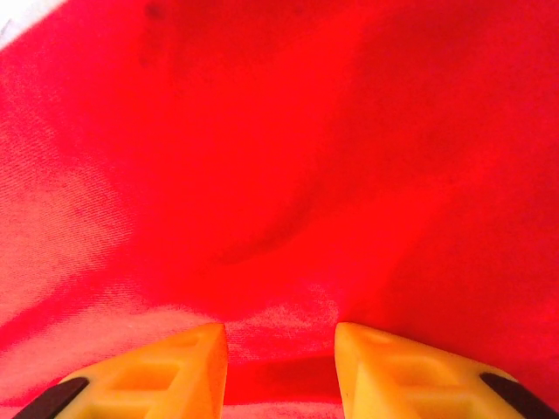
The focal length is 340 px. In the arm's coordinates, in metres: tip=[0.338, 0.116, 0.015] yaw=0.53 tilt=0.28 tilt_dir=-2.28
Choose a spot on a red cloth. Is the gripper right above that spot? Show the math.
Red cloth: pixel (306, 131)
Spot straight below the gripper: (283, 332)
Offset right in the picture ≈ 0.005 m
Offset up in the picture ≈ 0.058 m
Picture right, in the arm's axes = (cos(yaw), sin(yaw)) = (cos(0.53), sin(0.53)) = (0.863, 0.506)
Picture up, in the arm's axes = (-sin(yaw), cos(yaw)) = (-0.506, 0.863)
Move = offset right * picture right + offset up * picture up = 0.005 * (0.863, 0.506) + 0.058 * (-0.506, 0.863) = (-0.025, 0.053) m
Target = tip + move = (0.338, 0.116) + (-0.025, 0.053) = (0.313, 0.169) m
Distance to move = sqrt((-0.025)^2 + 0.053^2) = 0.059 m
Lined up (within 0.02 m)? 0.059 >= 0.02, so no
